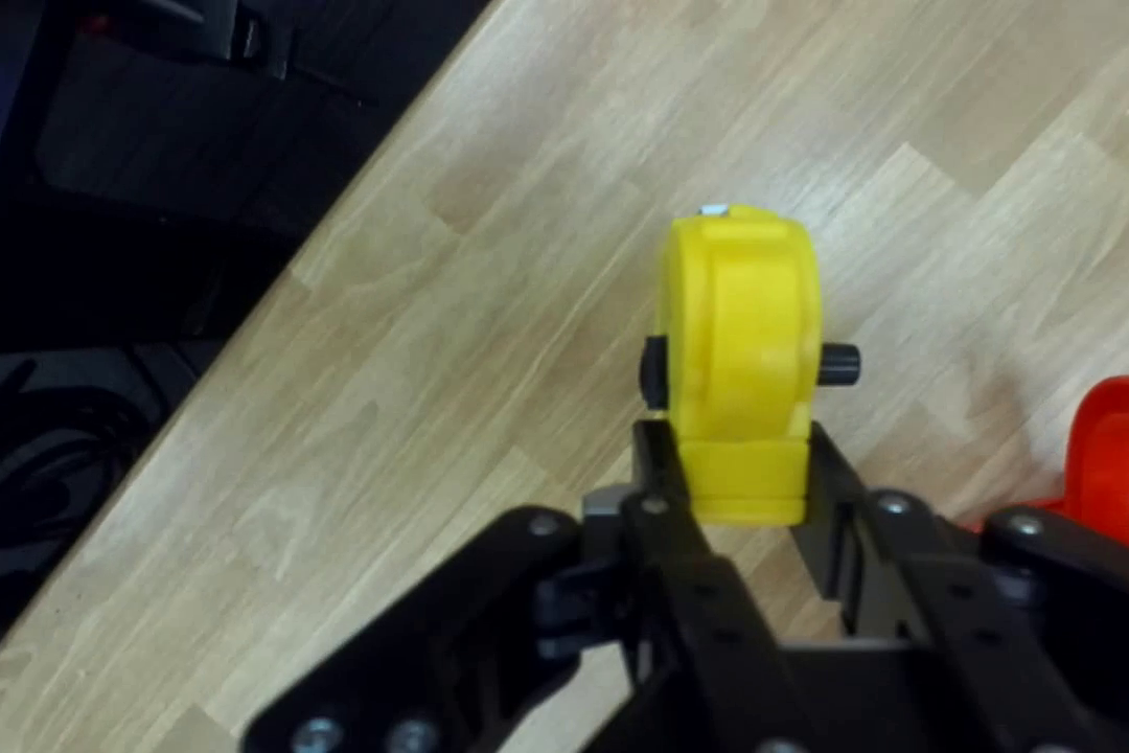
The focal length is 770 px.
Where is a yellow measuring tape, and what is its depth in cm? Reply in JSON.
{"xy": [745, 335], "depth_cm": 14.5}
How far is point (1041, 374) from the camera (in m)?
0.226
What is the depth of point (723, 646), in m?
0.087
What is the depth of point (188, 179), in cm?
107.9
